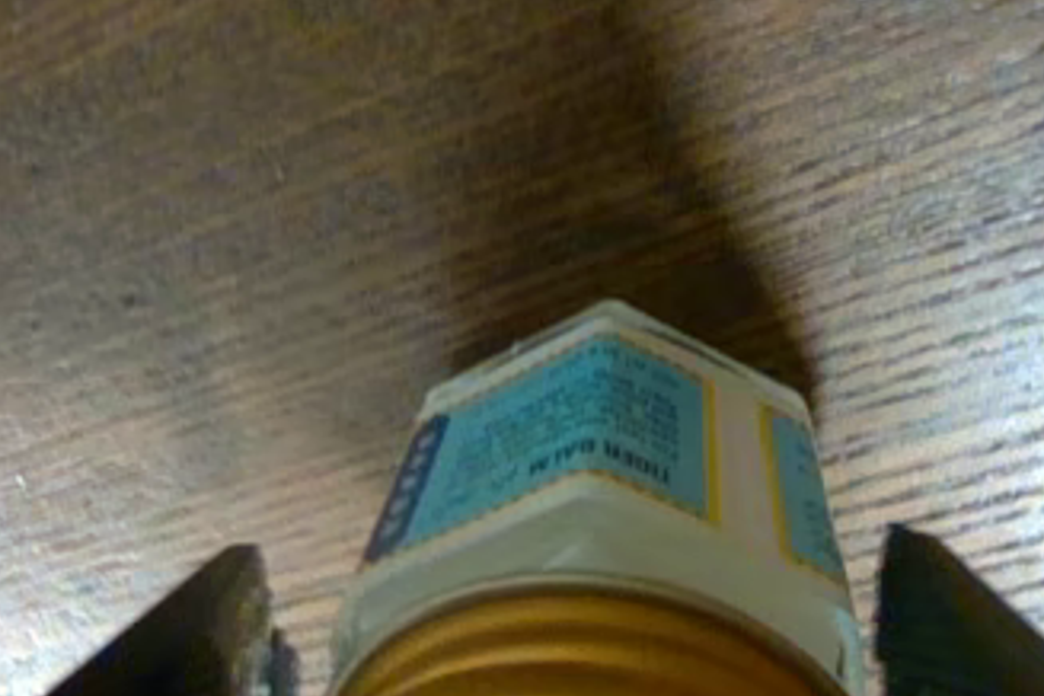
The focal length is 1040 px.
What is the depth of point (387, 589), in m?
0.08
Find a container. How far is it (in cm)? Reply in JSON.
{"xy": [601, 640], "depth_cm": 6.9}
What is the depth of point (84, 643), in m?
0.13
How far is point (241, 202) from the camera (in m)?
0.11
